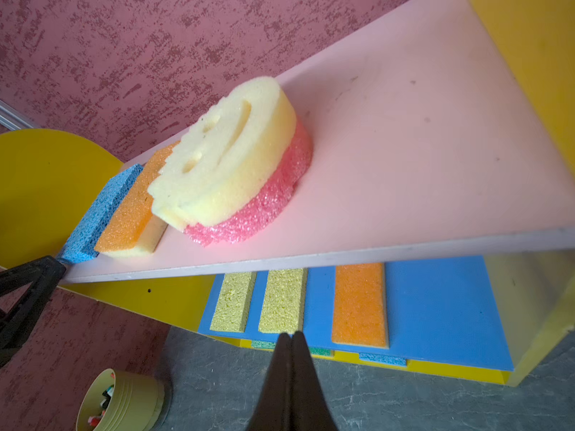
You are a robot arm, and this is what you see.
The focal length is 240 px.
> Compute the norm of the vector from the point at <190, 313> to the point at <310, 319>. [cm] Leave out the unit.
26.0
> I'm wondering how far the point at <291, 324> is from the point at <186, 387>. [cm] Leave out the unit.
43.7
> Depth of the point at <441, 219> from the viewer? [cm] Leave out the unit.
8.9
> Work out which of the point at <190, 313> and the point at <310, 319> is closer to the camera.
point at <310, 319>
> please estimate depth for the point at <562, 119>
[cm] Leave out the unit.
7.5
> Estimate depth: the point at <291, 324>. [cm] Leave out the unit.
37.6
